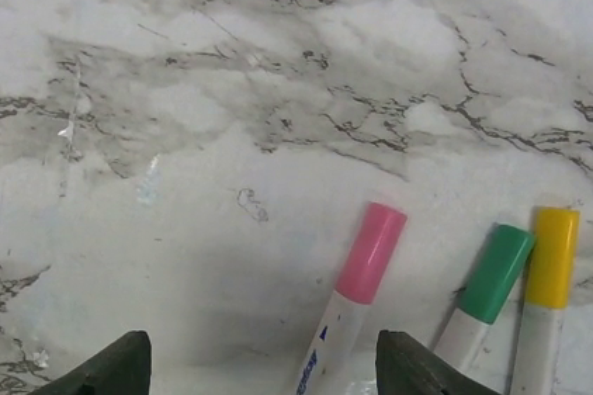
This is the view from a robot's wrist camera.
Prompt: sideways offset the cap seen at 509,243 vs gripper
[a] right: 7.5 centimeters [b] left: 7.5 centimeters
Response: a

Prompt: how far ahead along the gripper direction is the cap seen at 509,243
[a] 5.2 centimeters [b] 3.4 centimeters [c] 8.1 centimeters [d] 12.5 centimeters
Response: b

